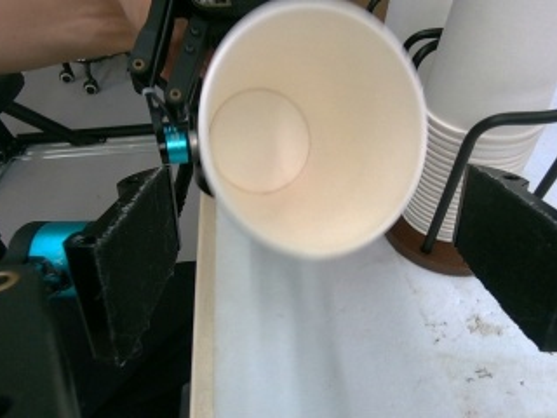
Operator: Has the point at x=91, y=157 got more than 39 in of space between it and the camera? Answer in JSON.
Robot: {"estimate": true}
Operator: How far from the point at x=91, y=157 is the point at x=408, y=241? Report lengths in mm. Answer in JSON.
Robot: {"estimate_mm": 1484}
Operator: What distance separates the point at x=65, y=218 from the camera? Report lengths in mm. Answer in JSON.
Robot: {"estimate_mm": 1263}
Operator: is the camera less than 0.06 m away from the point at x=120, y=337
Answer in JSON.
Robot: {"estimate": false}
